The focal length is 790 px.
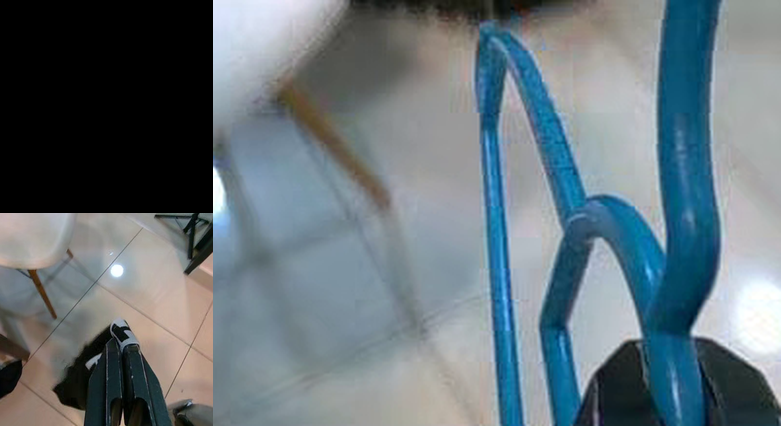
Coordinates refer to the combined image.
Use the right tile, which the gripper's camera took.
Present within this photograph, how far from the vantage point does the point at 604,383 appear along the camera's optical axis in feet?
0.277

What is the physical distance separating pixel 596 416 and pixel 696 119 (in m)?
0.033

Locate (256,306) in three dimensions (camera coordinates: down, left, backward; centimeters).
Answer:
(11.4, 28.6, -99.1)

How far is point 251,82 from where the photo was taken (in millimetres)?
727

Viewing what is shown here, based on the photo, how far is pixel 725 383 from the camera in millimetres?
81

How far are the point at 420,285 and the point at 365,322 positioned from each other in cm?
8.1

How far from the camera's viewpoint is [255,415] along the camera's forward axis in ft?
2.975

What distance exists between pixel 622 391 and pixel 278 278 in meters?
0.976

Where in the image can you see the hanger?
(690, 96)

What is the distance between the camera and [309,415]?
90.3 centimetres

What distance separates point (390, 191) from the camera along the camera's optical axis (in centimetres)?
111.1

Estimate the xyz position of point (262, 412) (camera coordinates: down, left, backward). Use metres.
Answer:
(0.224, 0.258, -0.907)

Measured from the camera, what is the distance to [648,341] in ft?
0.287

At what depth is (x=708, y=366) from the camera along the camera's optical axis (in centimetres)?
8.4
